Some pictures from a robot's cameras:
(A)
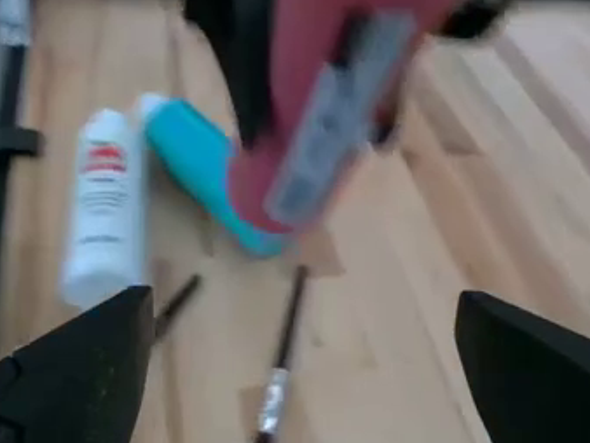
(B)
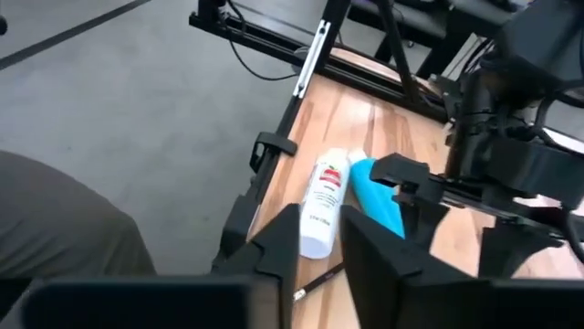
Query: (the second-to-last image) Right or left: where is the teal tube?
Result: left
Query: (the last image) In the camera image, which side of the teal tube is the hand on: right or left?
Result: left
